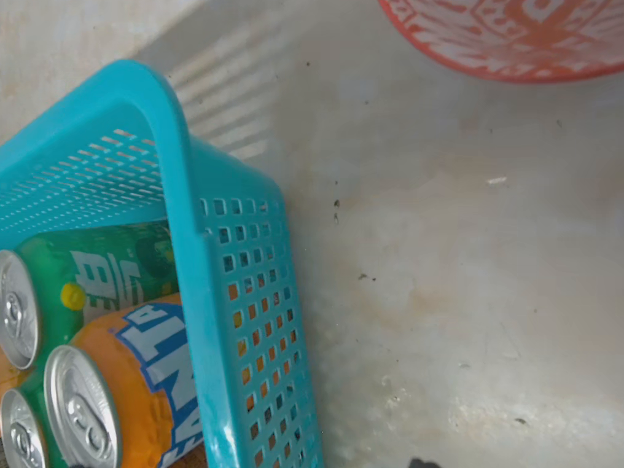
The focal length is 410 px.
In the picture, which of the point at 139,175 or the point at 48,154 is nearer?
the point at 48,154

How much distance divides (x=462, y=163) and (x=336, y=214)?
6.3cm

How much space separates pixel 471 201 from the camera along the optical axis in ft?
0.590

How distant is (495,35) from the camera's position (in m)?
0.147

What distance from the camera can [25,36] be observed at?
0.383 m

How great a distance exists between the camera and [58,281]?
0.565 ft

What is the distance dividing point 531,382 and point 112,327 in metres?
0.169

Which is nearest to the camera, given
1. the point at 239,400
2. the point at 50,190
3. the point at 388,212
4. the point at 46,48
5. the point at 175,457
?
the point at 239,400

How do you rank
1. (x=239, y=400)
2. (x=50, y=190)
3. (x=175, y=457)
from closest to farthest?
(x=239, y=400) → (x=175, y=457) → (x=50, y=190)

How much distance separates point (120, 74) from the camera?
0.438ft

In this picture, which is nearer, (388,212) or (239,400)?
(239,400)

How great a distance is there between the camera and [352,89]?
201 mm

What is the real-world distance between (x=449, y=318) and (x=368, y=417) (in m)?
0.067

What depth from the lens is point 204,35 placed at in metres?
0.249

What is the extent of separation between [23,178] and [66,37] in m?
0.206

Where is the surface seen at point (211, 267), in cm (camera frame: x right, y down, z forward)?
(-3.3, 1.0, 12.8)

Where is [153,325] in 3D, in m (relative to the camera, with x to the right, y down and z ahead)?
(-0.068, 0.037, 0.168)

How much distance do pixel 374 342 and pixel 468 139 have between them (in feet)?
0.319

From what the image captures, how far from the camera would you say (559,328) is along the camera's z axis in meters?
0.169

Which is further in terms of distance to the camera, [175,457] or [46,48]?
[46,48]

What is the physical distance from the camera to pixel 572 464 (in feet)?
0.564

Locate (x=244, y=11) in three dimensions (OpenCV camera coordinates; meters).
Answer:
(-0.039, -0.117, 0.230)
